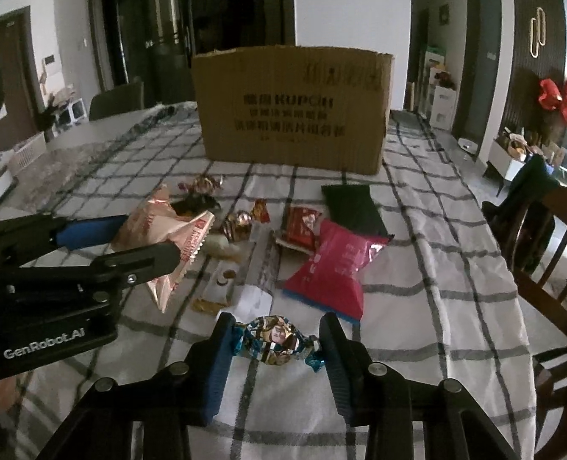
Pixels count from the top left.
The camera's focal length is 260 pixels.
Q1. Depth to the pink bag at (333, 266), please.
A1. Roughly 16.8 cm

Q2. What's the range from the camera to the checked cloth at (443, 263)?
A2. Roughly 19.2 cm

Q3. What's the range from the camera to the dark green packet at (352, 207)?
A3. Roughly 23.9 cm

